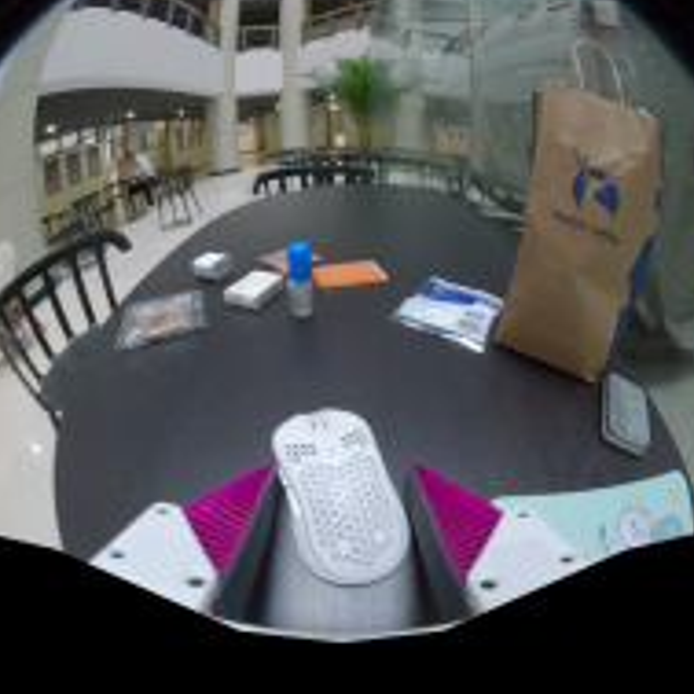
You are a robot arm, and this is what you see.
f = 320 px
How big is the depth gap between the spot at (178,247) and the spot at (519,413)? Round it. 33 cm
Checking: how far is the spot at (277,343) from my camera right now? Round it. 32 cm
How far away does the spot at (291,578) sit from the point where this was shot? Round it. 14 cm
